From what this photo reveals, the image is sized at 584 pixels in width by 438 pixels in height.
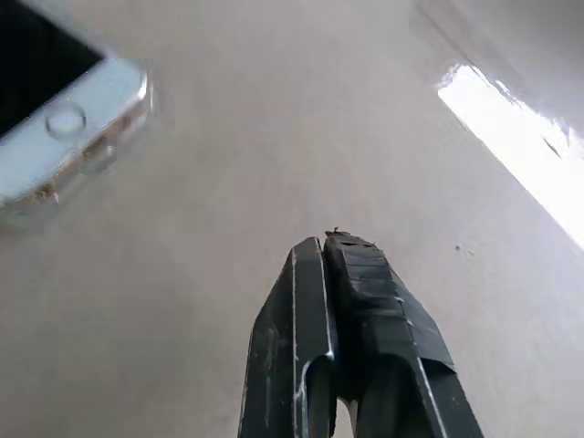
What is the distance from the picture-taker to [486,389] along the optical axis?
0.394 feet

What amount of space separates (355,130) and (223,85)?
0.181ft

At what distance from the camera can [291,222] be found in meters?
0.12

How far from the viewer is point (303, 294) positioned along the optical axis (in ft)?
0.22

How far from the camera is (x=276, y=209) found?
0.409ft

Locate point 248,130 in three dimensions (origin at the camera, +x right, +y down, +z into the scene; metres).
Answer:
(-0.014, -0.032, 0.132)

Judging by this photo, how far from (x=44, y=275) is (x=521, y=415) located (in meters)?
0.16

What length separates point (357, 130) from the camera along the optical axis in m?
0.15

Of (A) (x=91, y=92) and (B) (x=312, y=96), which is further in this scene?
(B) (x=312, y=96)

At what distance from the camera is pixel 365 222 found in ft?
0.44

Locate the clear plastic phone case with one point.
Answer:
[95, 153]

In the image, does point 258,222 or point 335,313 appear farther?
point 258,222

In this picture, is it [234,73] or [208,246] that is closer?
[208,246]

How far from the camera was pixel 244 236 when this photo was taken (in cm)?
11.7

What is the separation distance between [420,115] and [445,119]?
1.3cm

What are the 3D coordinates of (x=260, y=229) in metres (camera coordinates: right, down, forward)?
(-0.009, 0.004, 0.120)

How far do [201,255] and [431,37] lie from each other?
6.30 inches

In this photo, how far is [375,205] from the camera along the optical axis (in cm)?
13.7
